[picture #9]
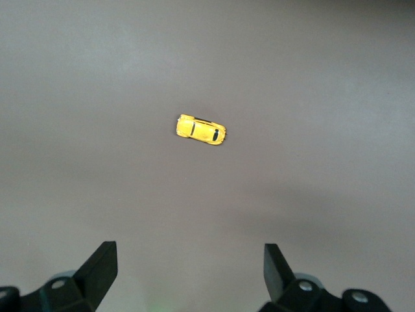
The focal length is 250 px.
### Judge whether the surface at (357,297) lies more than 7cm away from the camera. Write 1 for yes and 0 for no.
1

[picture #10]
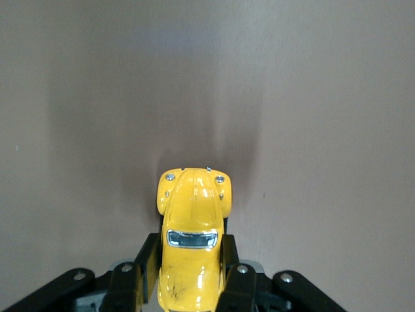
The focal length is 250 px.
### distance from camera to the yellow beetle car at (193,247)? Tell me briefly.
Close to 13.9cm.

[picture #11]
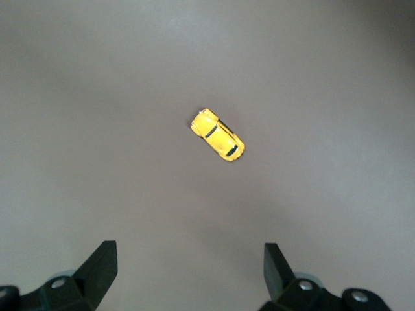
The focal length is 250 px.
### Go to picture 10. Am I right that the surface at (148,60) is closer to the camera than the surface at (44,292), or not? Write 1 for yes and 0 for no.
0

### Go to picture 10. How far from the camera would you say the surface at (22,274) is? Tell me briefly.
Roughly 17.6cm from the viewpoint.

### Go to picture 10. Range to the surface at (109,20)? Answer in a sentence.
Its depth is about 15.8cm.

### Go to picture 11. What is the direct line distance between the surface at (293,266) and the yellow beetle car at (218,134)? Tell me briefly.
Close to 31.8cm.

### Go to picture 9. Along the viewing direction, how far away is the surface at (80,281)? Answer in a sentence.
It's about 11.5cm away.

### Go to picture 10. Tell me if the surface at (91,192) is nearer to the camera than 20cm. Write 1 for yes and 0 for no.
1

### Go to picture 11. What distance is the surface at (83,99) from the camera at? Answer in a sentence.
I'd estimate 46.8cm.

